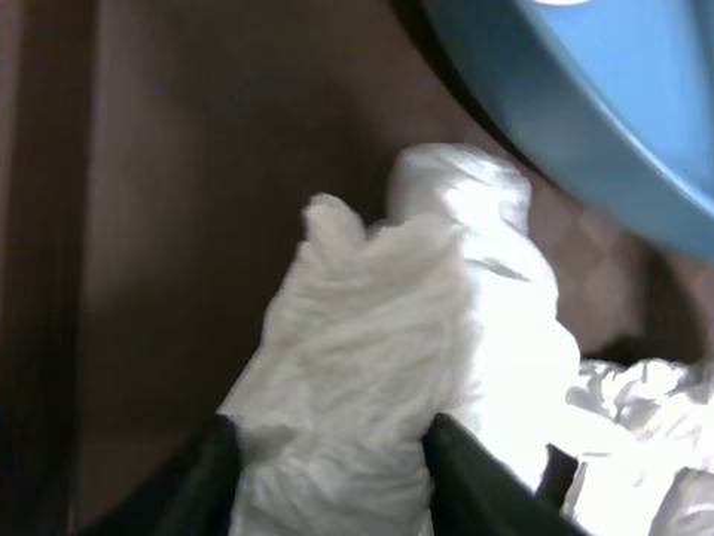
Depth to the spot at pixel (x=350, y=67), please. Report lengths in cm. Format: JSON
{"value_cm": 11.8}
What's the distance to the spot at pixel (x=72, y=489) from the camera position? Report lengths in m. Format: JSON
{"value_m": 0.091}
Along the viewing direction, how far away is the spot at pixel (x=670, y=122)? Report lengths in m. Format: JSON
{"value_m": 0.140}
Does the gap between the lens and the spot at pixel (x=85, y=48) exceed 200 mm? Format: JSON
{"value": false}
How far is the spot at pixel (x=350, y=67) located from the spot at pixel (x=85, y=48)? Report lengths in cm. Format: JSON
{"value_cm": 5.9}
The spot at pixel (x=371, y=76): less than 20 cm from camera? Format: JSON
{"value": true}
